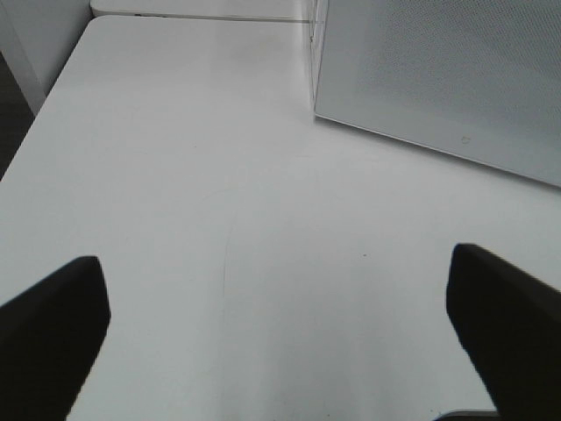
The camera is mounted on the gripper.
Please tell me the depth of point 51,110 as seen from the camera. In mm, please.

~532mm

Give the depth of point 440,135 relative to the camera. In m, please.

~0.486m

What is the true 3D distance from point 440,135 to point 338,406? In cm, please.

~30.4cm

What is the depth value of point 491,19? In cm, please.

~37.5cm

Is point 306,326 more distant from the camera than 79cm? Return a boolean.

False

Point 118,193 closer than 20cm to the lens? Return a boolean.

False

